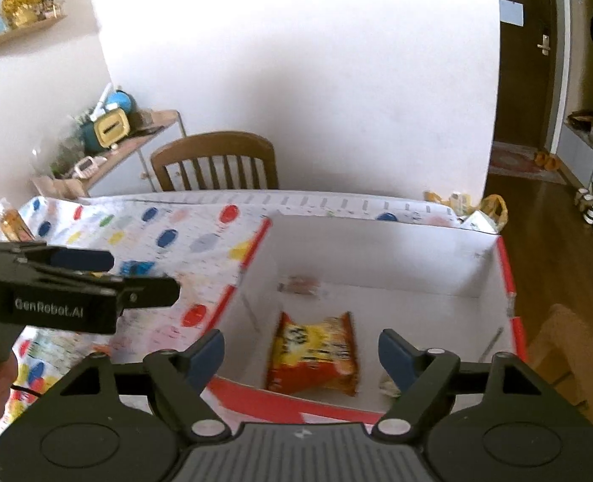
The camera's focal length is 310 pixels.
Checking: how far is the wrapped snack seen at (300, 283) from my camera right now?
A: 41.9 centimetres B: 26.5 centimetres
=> A
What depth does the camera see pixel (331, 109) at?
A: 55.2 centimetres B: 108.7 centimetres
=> B
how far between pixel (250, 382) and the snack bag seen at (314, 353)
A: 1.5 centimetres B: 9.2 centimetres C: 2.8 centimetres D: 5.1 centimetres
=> B
